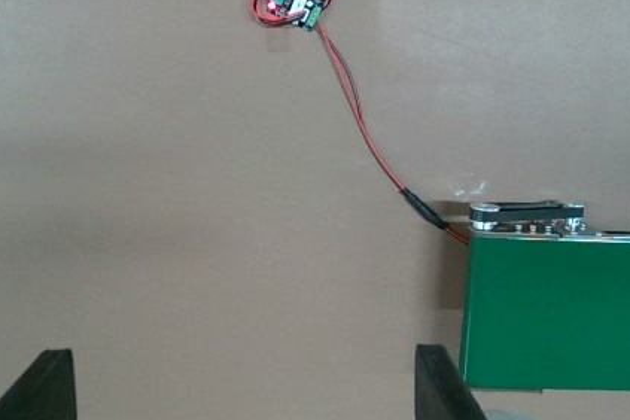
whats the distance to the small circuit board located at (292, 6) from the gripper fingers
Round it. 44cm
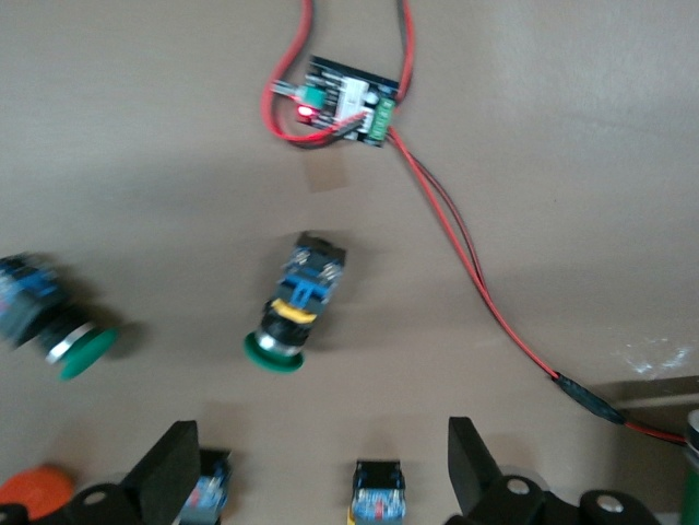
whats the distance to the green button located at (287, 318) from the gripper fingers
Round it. 8cm
